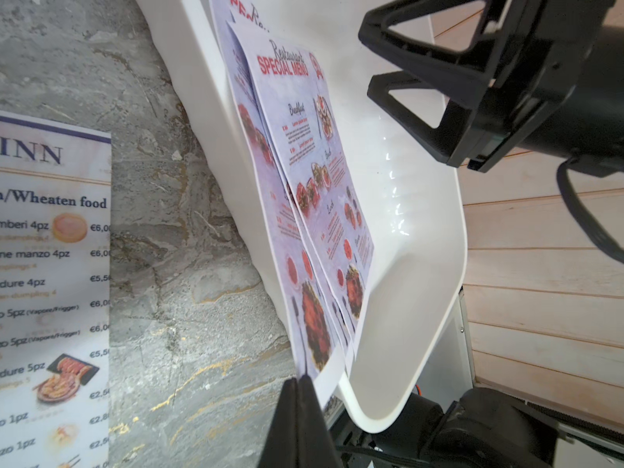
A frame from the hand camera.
Q: Order point (293, 430) and point (237, 323) by distance to the camera: which is closest? Reply in plain English.
A: Should be point (293, 430).
Q: Point (558, 59) — depth? Round it. Reply in plain English.
A: About 0.11 m from the camera.
Q: Tell me which of point (447, 348) and point (3, 233) is more distant from the lens. Reply in plain English.
A: It's point (447, 348).
Q: Give me the range from the camera to point (539, 190). Round it. Reply in plain English.
A: Roughly 0.40 m from the viewpoint.
Q: Quick sanity check: point (64, 247) more than 0.2 m out from the camera? (yes/no)
A: No.
